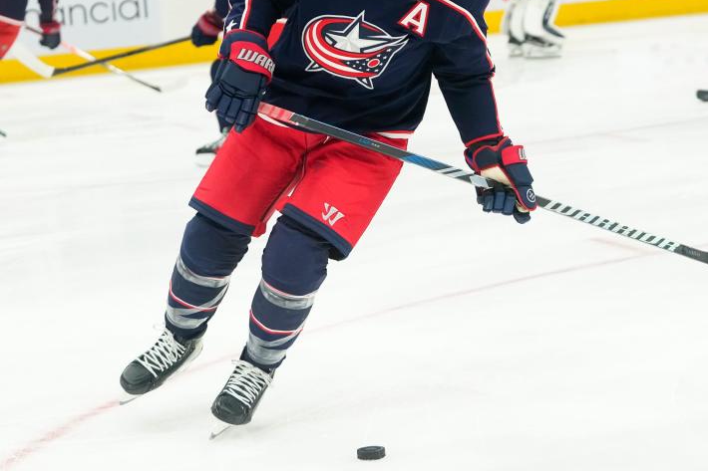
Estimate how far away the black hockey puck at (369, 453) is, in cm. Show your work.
Edges: (356, 454), (386, 452)
Physical span ≈ 5.0 cm
Span in pixels = sqrt((386 - 356)^2 + (454 - 452)^2) = 30 px
Focal length ≈ 2690 px
Depth = focal length * physical span / span in pixels = 2690 * 5.0 / 30 = 448.3 cm
